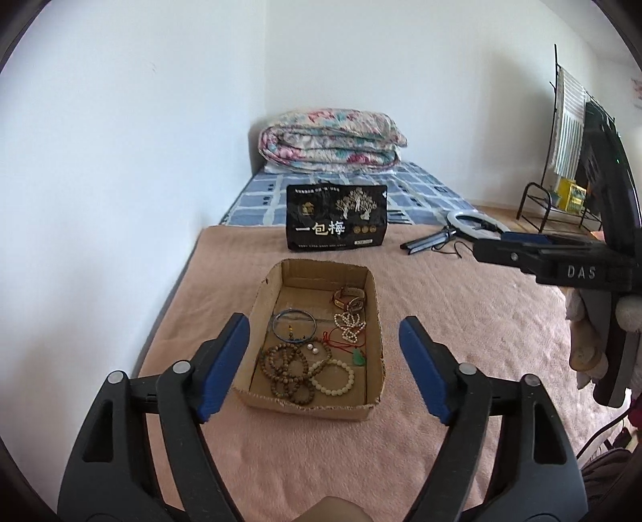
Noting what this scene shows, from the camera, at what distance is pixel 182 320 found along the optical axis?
36.8cm

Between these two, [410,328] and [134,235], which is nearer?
[410,328]

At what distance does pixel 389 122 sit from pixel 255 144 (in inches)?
27.06

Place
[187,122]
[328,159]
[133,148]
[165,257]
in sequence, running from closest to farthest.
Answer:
[133,148], [165,257], [187,122], [328,159]

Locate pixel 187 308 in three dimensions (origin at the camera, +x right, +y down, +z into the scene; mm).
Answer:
(-243, 101, 392)

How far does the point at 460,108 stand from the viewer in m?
1.38

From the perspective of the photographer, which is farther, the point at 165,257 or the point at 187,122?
the point at 187,122

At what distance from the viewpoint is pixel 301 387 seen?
286 mm

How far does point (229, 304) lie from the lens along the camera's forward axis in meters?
0.41

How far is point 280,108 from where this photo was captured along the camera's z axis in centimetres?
139.0

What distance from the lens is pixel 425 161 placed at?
162.4 cm

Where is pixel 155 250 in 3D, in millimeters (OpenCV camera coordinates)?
(-310, -5, 383)

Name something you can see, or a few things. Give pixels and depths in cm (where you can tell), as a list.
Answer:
- shallow cardboard box [257, 304]: 34.8 cm
- folded floral quilt [331, 140]: 110.5 cm
- black snack bag [337, 223]: 54.9 cm
- cream bead bracelet [335, 377]
- brown bead string [286, 371]
- pearl string [350, 325]

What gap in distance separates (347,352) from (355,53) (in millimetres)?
1674

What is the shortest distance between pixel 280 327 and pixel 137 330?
0.814ft

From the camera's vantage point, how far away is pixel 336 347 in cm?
34.7

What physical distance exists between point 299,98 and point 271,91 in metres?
0.19

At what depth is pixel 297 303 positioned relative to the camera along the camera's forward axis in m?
0.42
